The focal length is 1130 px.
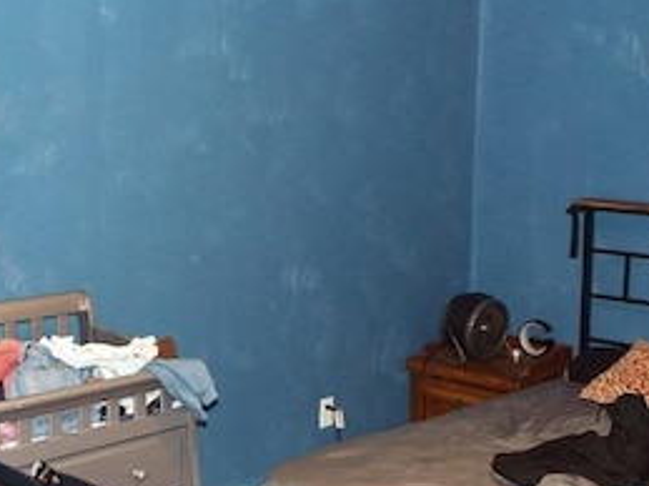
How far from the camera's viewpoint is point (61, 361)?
2.84 metres

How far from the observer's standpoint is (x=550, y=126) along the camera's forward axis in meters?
4.61

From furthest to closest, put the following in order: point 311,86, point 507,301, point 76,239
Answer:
point 507,301 > point 311,86 > point 76,239

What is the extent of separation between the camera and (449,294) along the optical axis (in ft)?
15.6

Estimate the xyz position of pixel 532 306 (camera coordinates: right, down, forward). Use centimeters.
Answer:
(85, 26, 469)

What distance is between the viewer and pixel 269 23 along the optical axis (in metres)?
3.83

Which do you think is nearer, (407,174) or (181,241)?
(181,241)

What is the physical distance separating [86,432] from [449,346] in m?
2.15

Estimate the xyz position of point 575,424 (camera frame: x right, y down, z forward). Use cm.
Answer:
(79, 58, 363)

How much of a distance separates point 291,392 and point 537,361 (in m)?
0.96

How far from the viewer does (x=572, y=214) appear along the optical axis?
14.7ft

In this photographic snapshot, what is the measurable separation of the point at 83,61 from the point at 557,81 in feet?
6.82

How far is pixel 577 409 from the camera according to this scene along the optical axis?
12.4ft

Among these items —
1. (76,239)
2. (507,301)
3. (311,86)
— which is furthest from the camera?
(507,301)

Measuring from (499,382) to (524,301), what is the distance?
59 centimetres

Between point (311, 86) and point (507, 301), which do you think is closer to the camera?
point (311, 86)

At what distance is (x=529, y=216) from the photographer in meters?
4.69

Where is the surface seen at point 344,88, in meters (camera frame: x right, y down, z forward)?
(0.07, -0.56, 4.15)

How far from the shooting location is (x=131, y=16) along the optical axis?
11.1 ft

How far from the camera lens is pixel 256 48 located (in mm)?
3793

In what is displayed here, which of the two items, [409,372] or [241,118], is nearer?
[241,118]

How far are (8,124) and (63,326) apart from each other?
607mm

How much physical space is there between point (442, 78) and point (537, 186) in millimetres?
584
